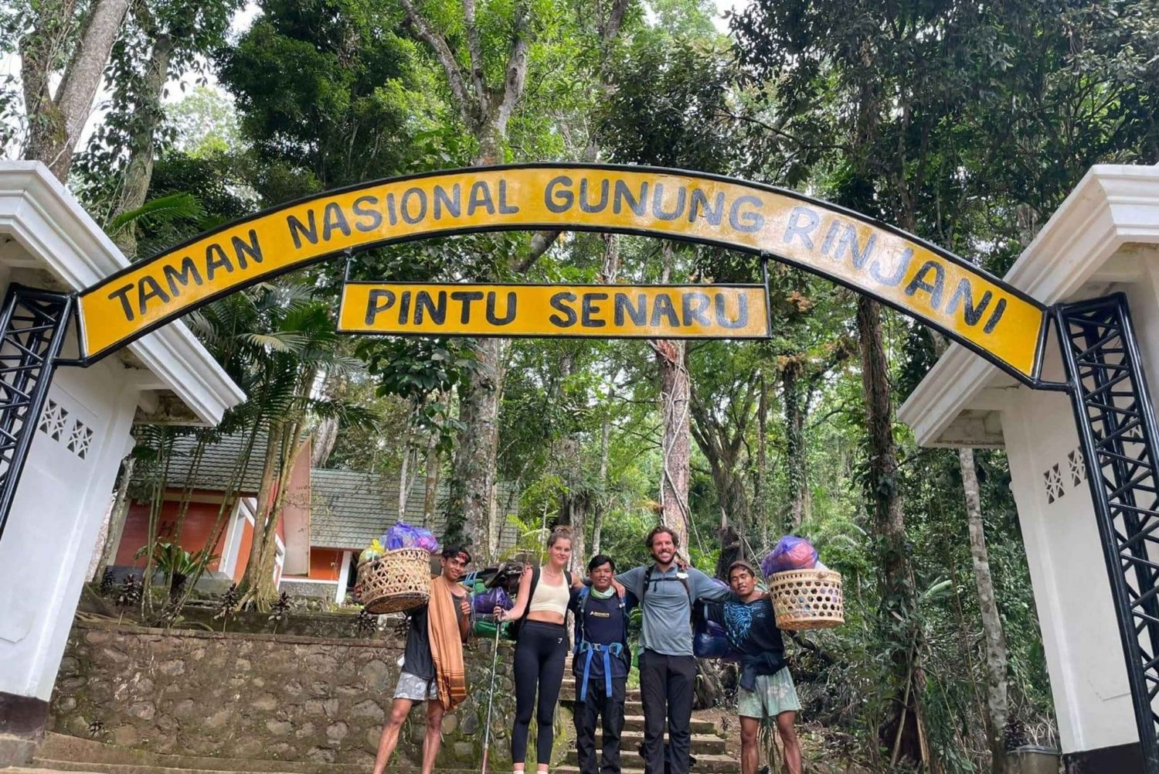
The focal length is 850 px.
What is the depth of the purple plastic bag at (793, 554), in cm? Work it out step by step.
Edges: (760, 565), (817, 553)
Real size: about 33.2 cm
Size in the image = sqrt((817 - 760)^2 + (565 - 553)^2) = 58 px
Distance = focal length * real size / size in the image = 850 * 33.2 / 58 = 486.6 cm
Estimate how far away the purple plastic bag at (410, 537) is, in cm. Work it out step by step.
Edges: (383, 541), (438, 543)
Real size: about 32.1 cm
Size in the image = sqrt((438 - 383)^2 + (543 - 541)^2) = 55 px
Distance = focal length * real size / size in the image = 850 * 32.1 / 55 = 496.1 cm
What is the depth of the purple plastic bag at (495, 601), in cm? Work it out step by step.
Edges: (472, 606), (511, 596)
Real size: about 25.9 cm
Size in the image = sqrt((511 - 472)^2 + (606 - 596)^2) = 40 px
Distance = focal length * real size / size in the image = 850 * 25.9 / 40 = 550.4 cm
